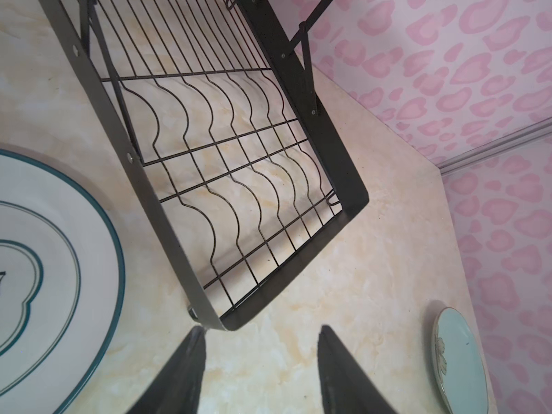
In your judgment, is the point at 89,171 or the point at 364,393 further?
the point at 89,171

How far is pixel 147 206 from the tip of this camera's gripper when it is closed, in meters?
0.16

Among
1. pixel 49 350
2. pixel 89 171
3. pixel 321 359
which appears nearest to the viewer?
pixel 321 359

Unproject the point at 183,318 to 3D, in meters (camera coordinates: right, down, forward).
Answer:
(-0.092, 0.103, 0.223)

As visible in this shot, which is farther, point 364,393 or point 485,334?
point 485,334

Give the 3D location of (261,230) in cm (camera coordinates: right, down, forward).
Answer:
(-2.0, 2.9, 30.3)

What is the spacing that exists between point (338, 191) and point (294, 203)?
0.288 ft

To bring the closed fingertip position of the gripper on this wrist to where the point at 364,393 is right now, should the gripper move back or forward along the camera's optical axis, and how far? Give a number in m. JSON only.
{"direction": "back", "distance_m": 0.031}

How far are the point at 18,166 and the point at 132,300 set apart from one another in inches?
5.27

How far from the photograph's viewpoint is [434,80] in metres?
0.58

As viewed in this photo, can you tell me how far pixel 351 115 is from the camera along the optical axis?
560mm

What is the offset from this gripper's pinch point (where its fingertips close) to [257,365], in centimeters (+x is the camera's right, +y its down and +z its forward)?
(-1.4, 11.3, 16.1)

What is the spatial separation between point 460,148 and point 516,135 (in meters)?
0.12

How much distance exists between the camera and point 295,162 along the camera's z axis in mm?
375

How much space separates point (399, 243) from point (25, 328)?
572mm

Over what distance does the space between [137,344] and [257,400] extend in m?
0.14

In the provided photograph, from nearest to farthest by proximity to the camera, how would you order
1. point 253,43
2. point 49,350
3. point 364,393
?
point 364,393
point 49,350
point 253,43

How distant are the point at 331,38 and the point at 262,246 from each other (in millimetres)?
463

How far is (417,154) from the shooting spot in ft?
2.44

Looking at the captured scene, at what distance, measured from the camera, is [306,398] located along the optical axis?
279 millimetres

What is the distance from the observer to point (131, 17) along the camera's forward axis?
0.909 feet

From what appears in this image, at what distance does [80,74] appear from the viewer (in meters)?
0.20

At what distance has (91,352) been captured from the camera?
16.5cm

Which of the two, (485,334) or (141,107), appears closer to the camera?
(141,107)

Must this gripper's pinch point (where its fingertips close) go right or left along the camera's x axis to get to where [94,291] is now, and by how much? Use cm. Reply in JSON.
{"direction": "left", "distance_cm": 14.1}

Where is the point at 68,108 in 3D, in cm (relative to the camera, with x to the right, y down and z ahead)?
(-20.4, -9.0, 21.2)

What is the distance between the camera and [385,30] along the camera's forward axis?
494mm
